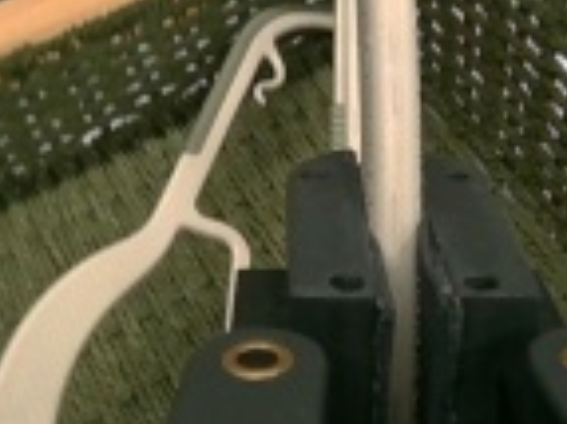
The point at <438, 85> lies at roughly 14.1 inches from the camera.
The actual distance between the point at <9, 311> and the point at <323, 342> is close to 10.5 inches.
The 3D distance between the point at <200, 330> and the point at <180, 354> comes to 0.4 inches.
The point at <263, 168> lies at roughly 13.9 inches from the camera.
The z-distance from the camera to the point at <200, 330> is 12.4 inches.
The point at <263, 168> and the point at <77, 231> sit about 3.1 inches from each other.
The z-distance from the camera to the point at <323, 342> is 3.2 inches.
